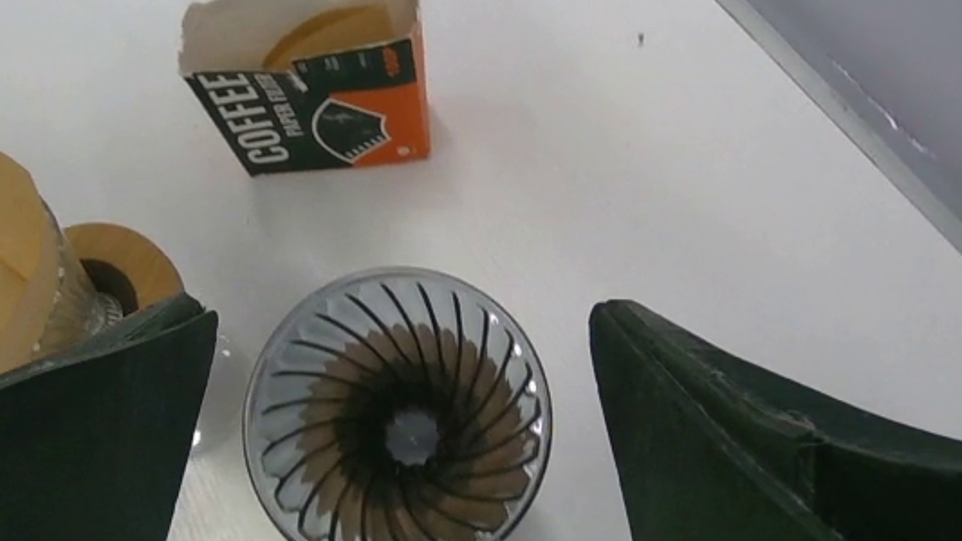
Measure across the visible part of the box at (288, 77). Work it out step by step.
Actual size: about 13.5 cm
Edge pixels: (192, 88), (422, 63)
Size in the image = sqrt((422 - 192)^2 + (88 - 63)^2) = 231 px
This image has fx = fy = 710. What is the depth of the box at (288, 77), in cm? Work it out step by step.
Depth = focal length * actual size / size in the image = 710 * 13.5 / 231 = 41.5 cm
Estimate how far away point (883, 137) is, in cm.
49.6
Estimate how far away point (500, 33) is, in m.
0.551
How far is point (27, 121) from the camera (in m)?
0.552
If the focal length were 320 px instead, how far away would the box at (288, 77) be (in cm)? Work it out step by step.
Depth = focal length * actual size / size in the image = 320 * 13.5 / 231 = 18.7 cm
